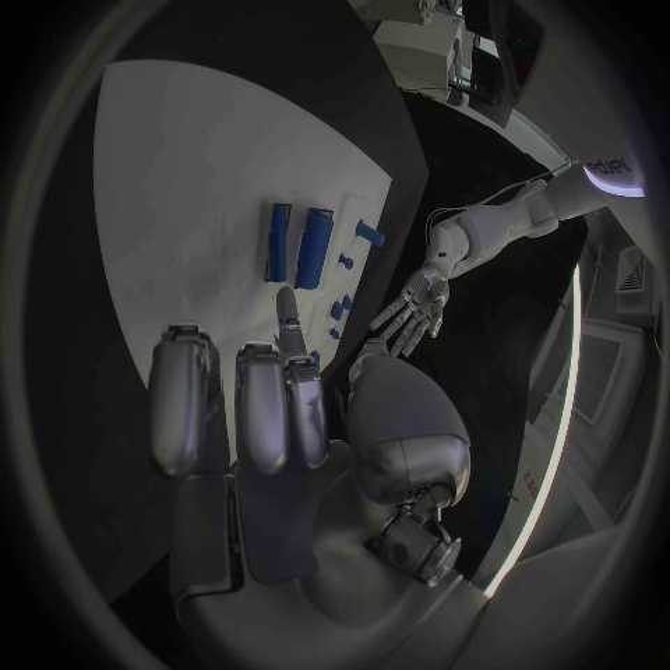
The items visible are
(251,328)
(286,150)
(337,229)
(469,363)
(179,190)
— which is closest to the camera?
(179,190)

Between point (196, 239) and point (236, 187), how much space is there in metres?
0.044

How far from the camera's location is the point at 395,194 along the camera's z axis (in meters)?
0.394

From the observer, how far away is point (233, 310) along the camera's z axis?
173mm

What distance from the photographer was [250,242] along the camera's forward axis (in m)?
0.155

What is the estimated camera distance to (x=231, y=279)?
0.510 feet

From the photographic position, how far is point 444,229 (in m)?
0.355

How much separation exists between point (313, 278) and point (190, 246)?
123 mm

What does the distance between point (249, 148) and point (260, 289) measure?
114 millimetres

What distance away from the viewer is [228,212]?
12.3 cm

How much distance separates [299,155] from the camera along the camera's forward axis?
148mm

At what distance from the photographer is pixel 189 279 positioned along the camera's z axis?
0.389 ft

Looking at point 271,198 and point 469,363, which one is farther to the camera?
point 469,363

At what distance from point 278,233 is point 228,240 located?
43 millimetres

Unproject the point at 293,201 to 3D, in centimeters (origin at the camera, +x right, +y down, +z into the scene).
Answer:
(-3.7, -10.8, 17.1)

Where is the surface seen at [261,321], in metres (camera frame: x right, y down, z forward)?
(-0.081, -0.012, 0.213)

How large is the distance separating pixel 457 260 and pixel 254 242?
1.401 feet

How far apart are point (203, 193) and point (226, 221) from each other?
0.028 meters

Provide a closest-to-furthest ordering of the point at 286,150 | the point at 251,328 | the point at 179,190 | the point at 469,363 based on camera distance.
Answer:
the point at 179,190
the point at 286,150
the point at 251,328
the point at 469,363

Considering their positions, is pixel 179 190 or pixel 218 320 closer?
pixel 179 190

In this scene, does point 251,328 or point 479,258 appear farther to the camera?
point 479,258

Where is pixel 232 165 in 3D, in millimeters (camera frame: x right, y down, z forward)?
(-72, -100, 106)

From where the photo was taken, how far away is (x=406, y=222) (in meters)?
0.598
